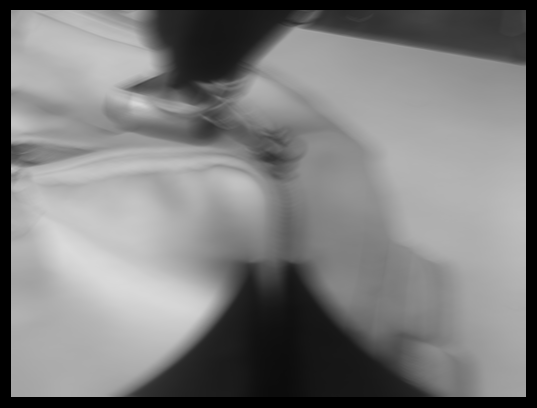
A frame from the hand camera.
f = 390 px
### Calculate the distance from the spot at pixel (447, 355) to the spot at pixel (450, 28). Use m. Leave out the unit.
2.776

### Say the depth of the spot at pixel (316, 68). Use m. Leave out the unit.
0.579

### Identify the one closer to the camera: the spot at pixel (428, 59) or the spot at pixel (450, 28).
spot at pixel (428, 59)

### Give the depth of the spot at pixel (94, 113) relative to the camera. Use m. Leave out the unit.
0.232

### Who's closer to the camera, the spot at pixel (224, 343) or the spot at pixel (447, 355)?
spot at pixel (224, 343)

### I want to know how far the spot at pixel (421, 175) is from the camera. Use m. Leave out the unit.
0.414

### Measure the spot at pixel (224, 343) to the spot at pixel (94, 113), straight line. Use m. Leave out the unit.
0.196

